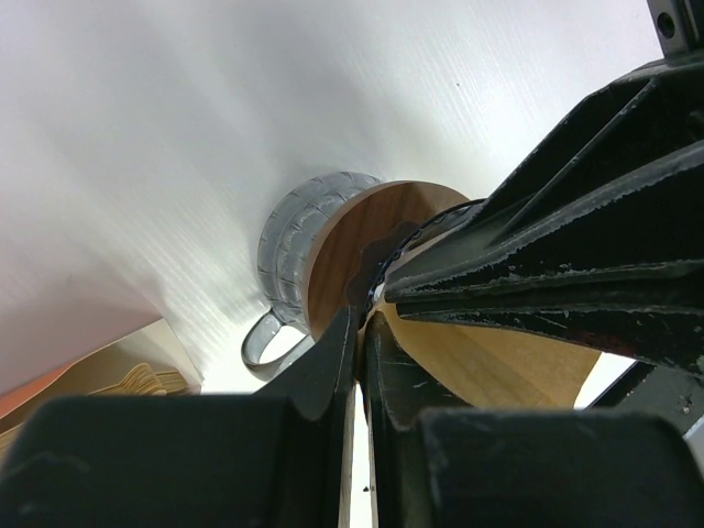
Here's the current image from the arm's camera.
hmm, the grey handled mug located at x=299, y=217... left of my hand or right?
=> left
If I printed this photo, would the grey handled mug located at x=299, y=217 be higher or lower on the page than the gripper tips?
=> higher
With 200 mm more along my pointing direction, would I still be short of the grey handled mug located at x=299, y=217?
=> no
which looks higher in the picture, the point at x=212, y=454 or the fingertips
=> the fingertips
